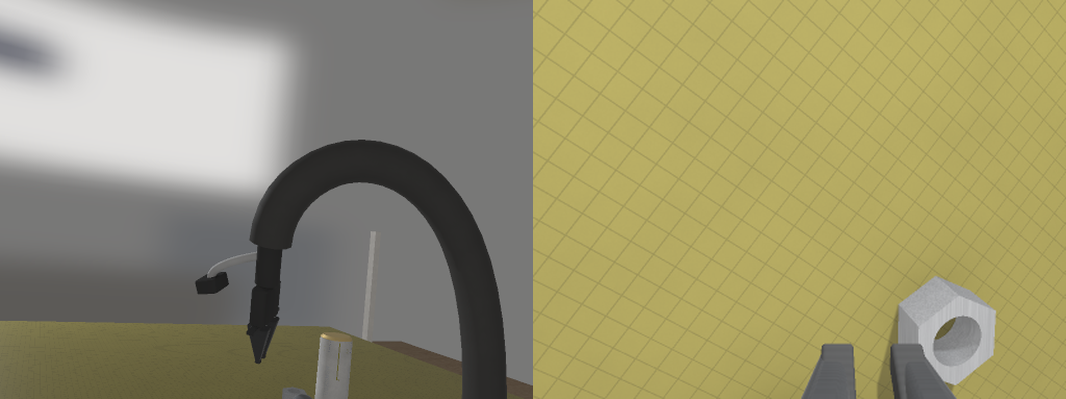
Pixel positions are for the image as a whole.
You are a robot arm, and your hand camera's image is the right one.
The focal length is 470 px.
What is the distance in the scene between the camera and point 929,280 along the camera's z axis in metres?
0.224

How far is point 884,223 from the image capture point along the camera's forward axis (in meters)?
0.210

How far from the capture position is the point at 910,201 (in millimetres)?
210

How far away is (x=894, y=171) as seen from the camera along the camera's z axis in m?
0.204

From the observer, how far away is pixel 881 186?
20.4 cm

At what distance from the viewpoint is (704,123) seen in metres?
0.180

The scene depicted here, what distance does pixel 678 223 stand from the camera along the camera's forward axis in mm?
188

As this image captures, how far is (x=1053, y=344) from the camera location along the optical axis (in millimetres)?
255
